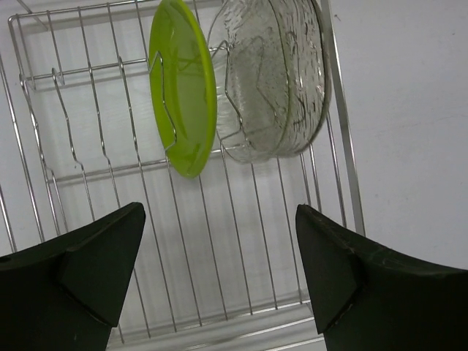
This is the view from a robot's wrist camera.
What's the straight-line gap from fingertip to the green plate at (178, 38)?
roughly 14.7 centimeters

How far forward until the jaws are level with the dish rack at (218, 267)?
roughly 5.5 centimeters

